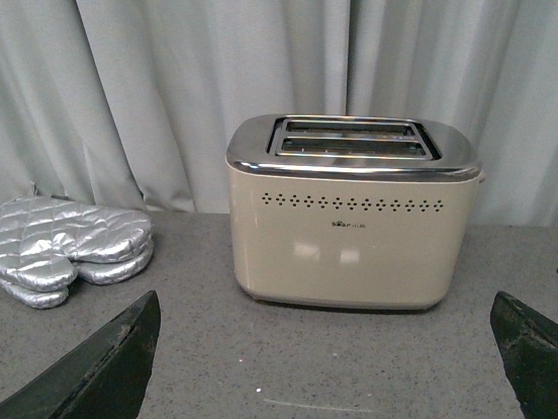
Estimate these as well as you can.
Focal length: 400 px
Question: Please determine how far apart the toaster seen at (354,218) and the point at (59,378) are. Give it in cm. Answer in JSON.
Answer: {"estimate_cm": 33.6}

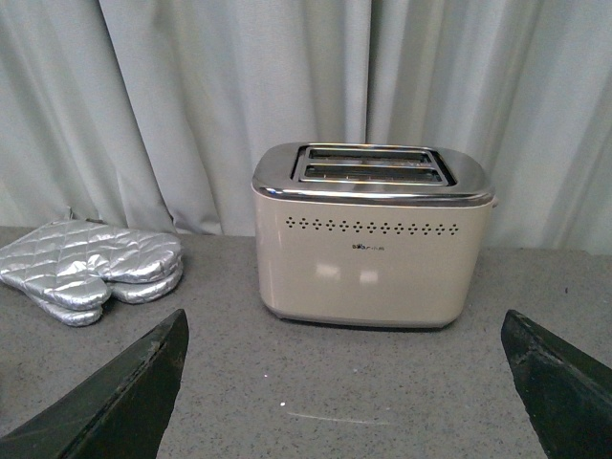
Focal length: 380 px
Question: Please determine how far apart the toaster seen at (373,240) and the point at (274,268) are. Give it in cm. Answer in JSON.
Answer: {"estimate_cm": 11.3}

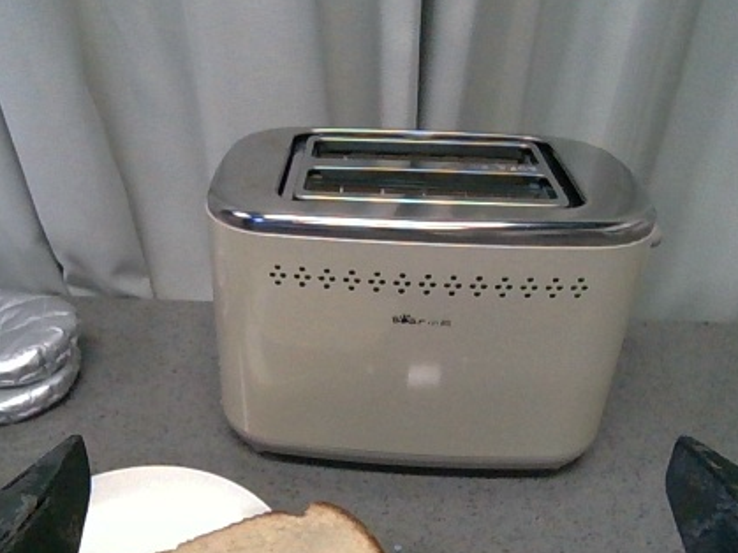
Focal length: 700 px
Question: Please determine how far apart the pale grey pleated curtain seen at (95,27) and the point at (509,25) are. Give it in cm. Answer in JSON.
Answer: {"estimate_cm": 32.8}

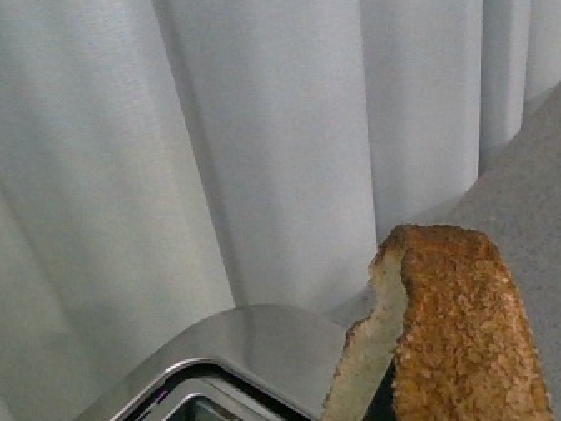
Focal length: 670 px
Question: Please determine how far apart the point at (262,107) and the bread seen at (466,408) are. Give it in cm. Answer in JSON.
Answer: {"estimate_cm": 35.2}

